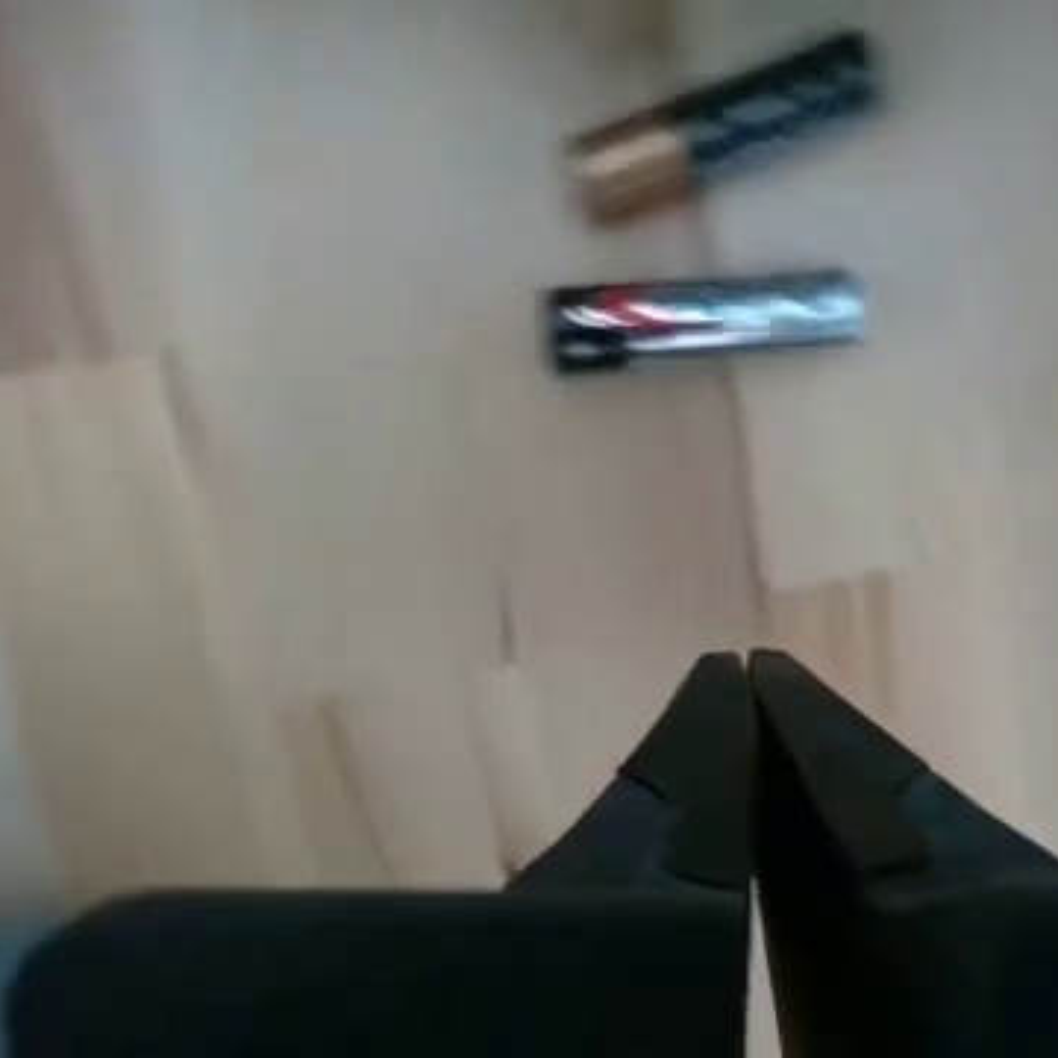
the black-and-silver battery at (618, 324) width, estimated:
1.1 cm
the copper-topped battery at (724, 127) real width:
1.2 cm
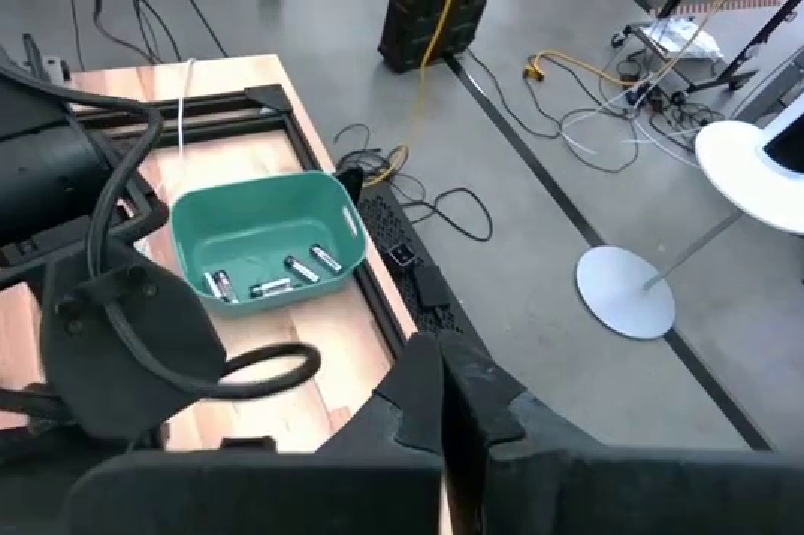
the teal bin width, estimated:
15.3 cm
